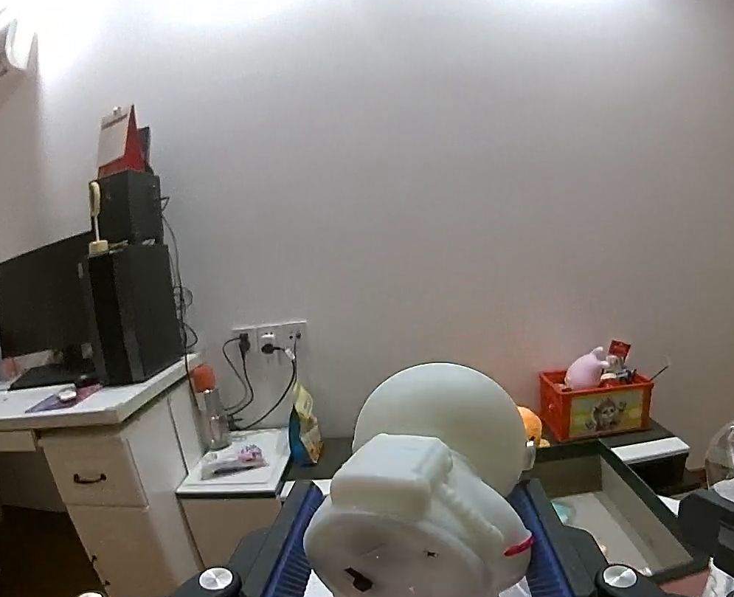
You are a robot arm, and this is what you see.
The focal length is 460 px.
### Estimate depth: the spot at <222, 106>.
135cm.

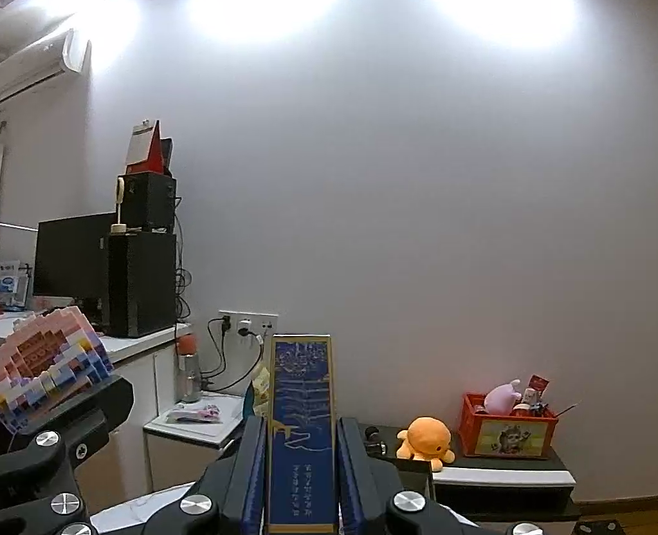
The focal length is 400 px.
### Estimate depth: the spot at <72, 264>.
145cm.

